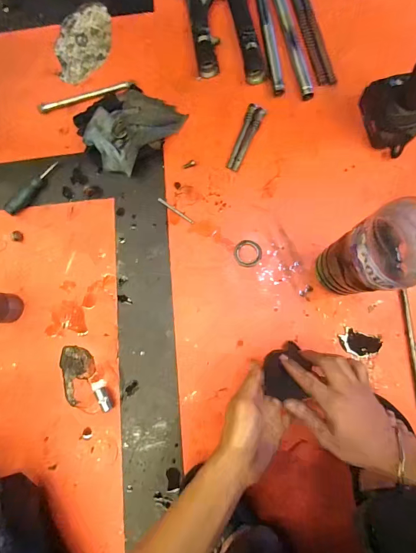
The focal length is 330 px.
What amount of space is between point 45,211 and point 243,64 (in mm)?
494

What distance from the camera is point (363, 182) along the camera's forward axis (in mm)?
619

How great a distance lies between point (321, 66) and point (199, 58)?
9.55 inches

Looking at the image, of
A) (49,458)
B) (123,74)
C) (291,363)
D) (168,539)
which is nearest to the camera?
(168,539)

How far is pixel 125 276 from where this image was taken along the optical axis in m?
0.618

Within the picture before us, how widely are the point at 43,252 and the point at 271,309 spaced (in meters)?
0.446

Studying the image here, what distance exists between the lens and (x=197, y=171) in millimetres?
628

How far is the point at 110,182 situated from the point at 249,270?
1.051ft

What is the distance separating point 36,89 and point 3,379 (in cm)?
62.7

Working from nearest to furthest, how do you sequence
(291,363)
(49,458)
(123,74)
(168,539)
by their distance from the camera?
(168,539)
(291,363)
(49,458)
(123,74)

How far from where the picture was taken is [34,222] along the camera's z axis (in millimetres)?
649

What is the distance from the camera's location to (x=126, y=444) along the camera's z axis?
58.1cm

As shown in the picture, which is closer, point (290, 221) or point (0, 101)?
point (290, 221)

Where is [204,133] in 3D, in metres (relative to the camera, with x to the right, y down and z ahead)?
(-0.007, -0.283, 0.638)

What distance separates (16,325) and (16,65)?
1.867ft

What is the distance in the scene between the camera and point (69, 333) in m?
0.619

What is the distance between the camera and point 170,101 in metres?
0.660

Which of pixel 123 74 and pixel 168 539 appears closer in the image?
pixel 168 539

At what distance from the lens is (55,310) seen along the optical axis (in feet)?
2.062

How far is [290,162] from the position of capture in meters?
0.625

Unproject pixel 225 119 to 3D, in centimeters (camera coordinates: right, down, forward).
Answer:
(3.5, -31.2, 64.0)

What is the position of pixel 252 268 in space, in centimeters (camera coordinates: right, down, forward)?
(8.2, -1.5, 59.9)

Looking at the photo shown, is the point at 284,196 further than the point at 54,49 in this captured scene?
No
